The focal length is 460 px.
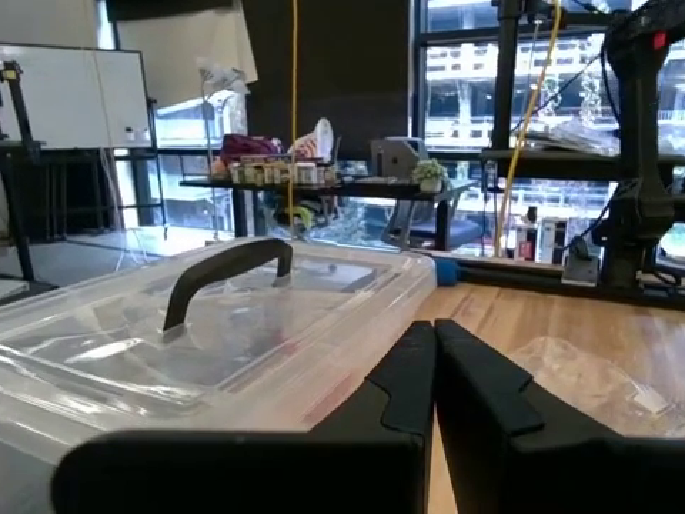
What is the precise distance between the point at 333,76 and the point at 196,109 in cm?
152.9

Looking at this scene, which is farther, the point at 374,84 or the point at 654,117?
the point at 374,84

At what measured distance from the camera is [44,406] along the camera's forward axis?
180 mm

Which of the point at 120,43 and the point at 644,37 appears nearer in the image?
the point at 644,37

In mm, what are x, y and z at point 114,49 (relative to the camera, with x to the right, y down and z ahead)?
(-2220, -2037, 4698)

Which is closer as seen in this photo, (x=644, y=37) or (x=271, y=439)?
(x=271, y=439)

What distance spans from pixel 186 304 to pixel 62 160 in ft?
16.14

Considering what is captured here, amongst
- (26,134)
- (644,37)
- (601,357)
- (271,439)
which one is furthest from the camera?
(26,134)

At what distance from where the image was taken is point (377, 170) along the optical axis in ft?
9.11

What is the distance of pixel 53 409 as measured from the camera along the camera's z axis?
7.05 inches

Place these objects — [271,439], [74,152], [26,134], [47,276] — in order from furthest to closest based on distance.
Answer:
[74,152] → [47,276] → [26,134] → [271,439]

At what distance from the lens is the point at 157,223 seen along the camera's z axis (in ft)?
17.16

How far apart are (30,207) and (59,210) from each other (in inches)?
9.59

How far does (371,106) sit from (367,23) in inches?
25.32

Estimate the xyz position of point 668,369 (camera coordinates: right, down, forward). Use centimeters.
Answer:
(36.7, 12.6, 48.6)

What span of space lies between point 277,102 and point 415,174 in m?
2.44

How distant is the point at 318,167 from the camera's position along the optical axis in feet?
8.87

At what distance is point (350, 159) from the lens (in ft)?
13.39

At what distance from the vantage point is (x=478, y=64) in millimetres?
3612

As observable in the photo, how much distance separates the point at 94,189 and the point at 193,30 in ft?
6.35

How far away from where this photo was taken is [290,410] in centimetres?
18.8

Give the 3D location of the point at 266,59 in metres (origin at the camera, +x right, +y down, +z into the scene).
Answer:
(-0.680, -1.786, 4.238)

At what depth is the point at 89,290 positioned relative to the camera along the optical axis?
286 mm
